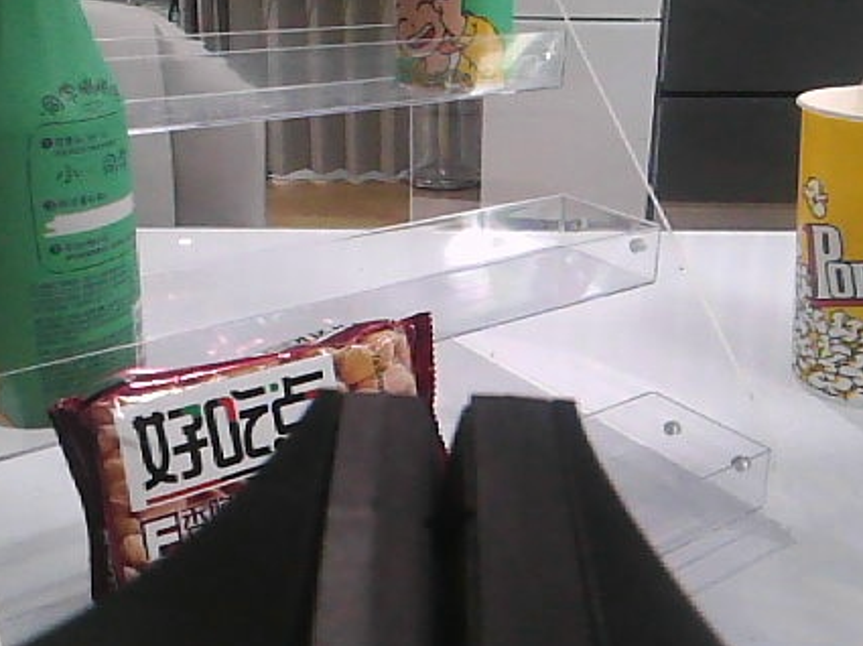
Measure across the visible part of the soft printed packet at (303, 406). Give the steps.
Actual size ~ 13.7 cm
Opposite edges: (82, 498), (431, 354)
Size in the image = sqrt((431 - 82)**2 + (498 - 354)**2) = 378 px
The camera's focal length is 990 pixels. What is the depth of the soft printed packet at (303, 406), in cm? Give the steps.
Depth = focal length * actual size / size in the image = 990 * 13.7 / 378 = 35.9 cm
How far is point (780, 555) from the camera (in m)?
0.460
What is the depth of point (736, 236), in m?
0.935
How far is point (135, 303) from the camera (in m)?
0.376
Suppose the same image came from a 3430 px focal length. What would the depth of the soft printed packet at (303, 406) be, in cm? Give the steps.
Depth = focal length * actual size / size in the image = 3430 * 13.7 / 378 = 124.3 cm
